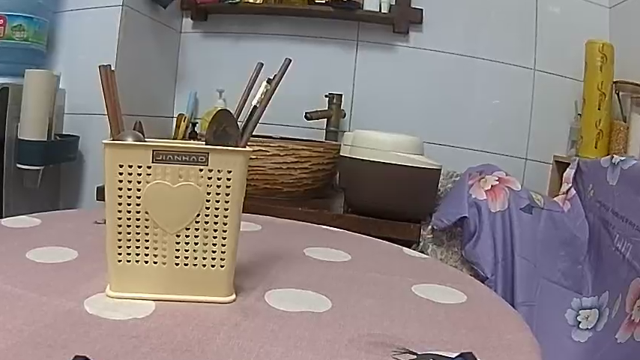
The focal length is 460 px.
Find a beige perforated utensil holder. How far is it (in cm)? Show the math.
Position in the image: (173, 198)
Edges: (106, 218), (240, 223)
Apparent size = √((240 - 106)² + (223 - 218)²) = 134 px
Physical size ≈ 13.0 cm
Distance = focal length × physical size / apparent size = 460 × 13.0 / 134 = 44.6 cm
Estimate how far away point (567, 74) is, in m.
1.231
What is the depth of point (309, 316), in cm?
44.9
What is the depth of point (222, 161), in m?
0.426
